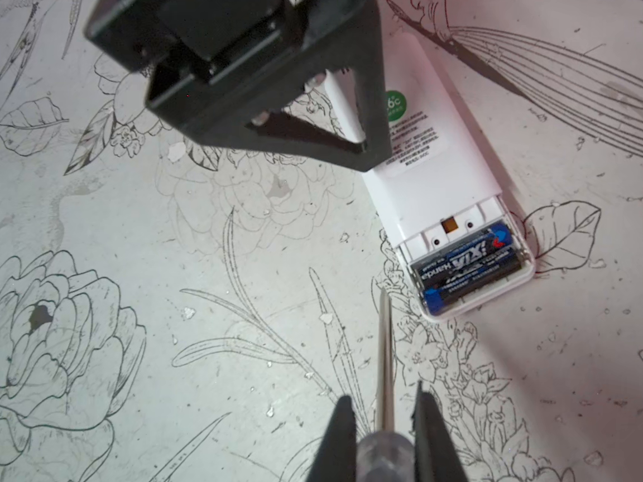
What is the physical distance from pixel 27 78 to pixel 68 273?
14.5 cm

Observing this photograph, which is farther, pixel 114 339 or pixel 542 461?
pixel 114 339

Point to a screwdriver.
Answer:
[384, 340]

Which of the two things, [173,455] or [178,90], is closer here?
[178,90]

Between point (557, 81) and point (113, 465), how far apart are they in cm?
28.0

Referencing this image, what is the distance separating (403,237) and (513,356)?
0.07 m

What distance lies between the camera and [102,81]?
0.877 ft

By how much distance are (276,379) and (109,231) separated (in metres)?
0.13

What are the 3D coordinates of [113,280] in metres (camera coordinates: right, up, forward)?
(-0.112, -0.019, 0.234)

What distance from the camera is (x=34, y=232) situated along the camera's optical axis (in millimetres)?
261

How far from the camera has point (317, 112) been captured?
0.21 meters

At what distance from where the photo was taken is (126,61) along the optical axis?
0.10 m

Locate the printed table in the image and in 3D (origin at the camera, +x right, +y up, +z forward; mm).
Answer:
(88,224), at (-134, 11, 248)

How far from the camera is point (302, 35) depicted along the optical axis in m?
0.10

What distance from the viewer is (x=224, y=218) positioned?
0.708ft

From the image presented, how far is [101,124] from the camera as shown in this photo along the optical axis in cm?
26.0

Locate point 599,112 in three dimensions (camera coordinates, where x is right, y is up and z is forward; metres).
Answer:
(0.130, 0.057, 0.155)

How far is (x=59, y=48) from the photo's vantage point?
11.32 inches

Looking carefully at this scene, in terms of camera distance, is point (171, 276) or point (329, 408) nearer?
point (329, 408)
